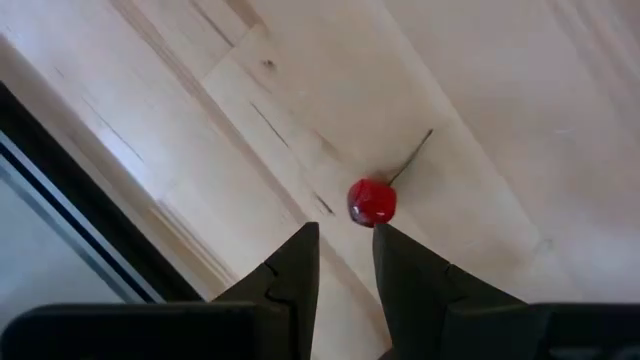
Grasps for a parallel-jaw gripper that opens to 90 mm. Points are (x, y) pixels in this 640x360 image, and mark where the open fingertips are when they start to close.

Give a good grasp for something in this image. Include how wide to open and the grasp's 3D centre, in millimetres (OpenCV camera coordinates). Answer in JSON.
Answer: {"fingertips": [[351, 157], [387, 228]], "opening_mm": 41, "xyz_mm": [23, 5, 159]}

